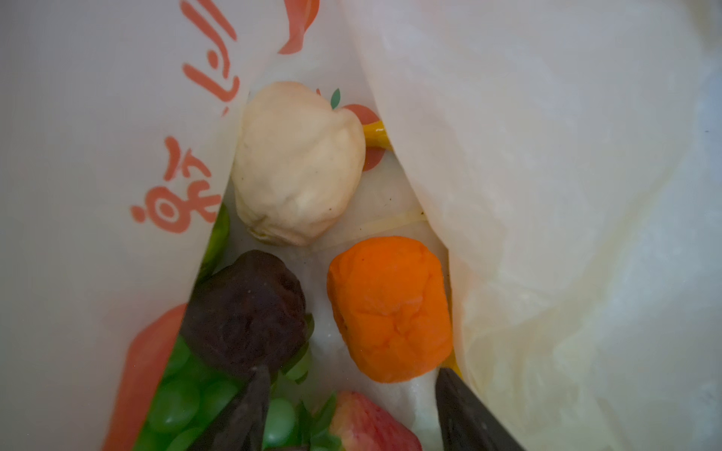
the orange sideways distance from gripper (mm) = right by 18
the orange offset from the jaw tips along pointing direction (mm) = 29
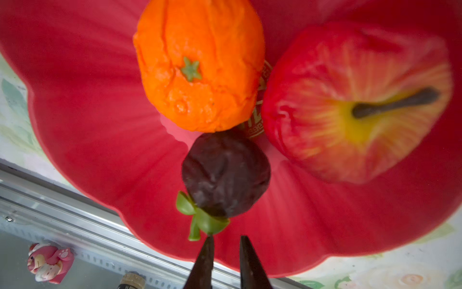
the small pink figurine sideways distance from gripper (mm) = left by 261
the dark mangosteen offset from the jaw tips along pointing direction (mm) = 15
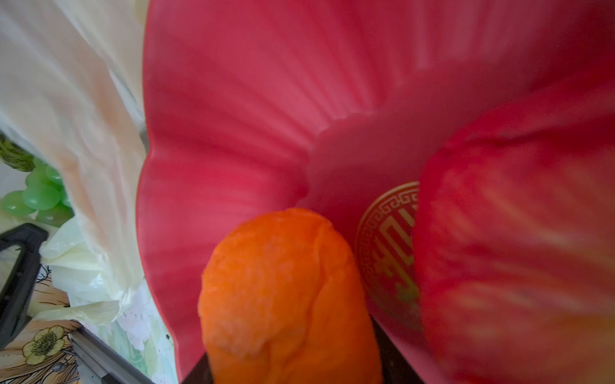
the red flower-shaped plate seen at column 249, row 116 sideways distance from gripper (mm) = left by 22
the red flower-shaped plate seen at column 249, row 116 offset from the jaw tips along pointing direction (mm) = 43
